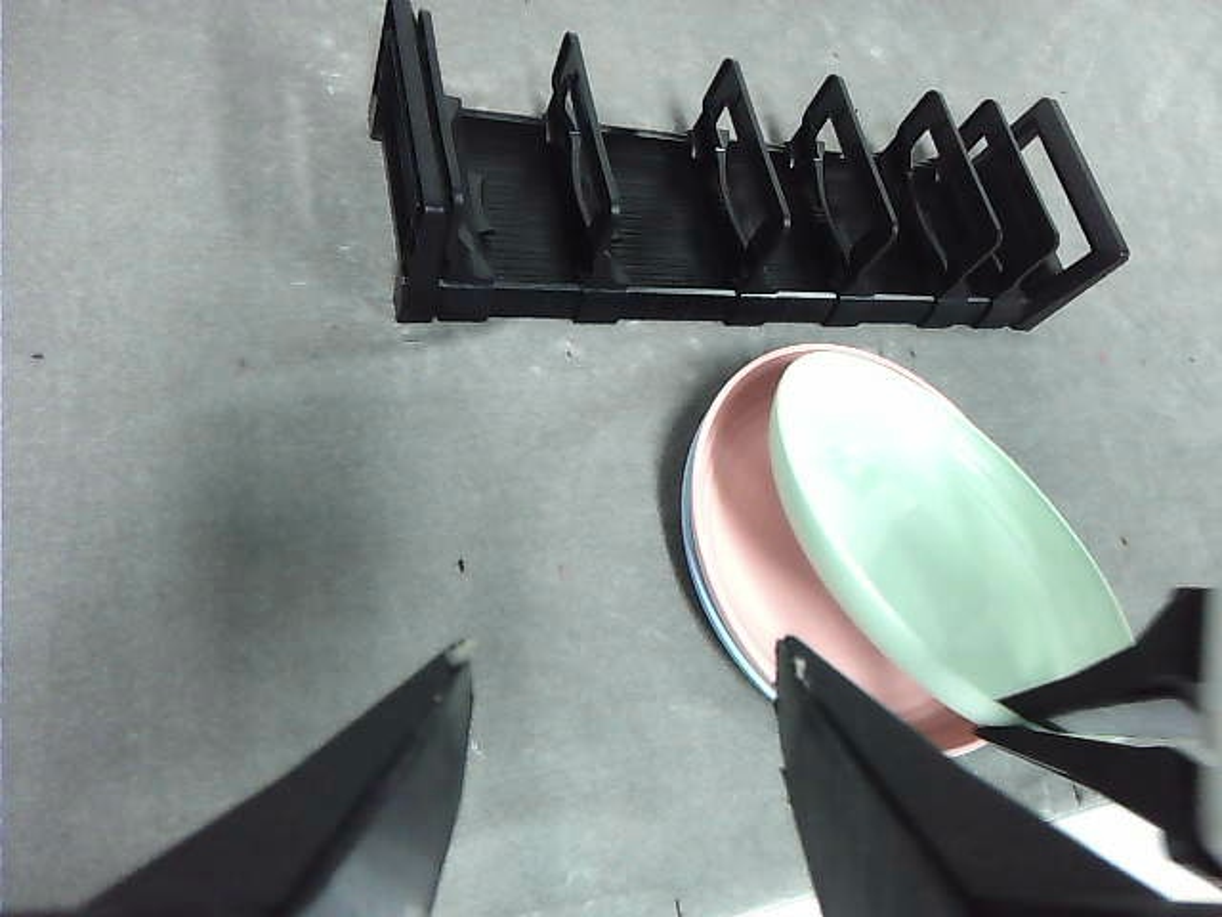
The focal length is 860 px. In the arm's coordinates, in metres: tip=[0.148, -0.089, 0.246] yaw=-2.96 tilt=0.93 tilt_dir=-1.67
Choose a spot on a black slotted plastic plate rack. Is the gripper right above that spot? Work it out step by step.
Black slotted plastic plate rack: pixel (736, 199)
Going straight down, the gripper lands at: (406, 843)
Gap right in the image ≈ 0.129 m
Gap up in the image ≈ 0.314 m
Image right, in the arm's axes = (cos(yaw), sin(yaw)) = (cos(-2.96), sin(-2.96)) = (-0.984, -0.181)
Image up, in the arm's axes = (-sin(yaw), cos(yaw)) = (0.181, -0.984)
Move = gap right × image right + gap up × image up = 0.129 × (-0.984, -0.181) + 0.314 × (0.181, -0.984) = (-0.070, -0.332) m
Goal = tip + move = (0.148, -0.089) + (-0.070, -0.332) = (0.078, -0.421) m
Distance to move = √((-0.070)² + (-0.332)²) = 0.339 m
Lined up (within 0.02 m)? 0.339 ≥ 0.02, so no
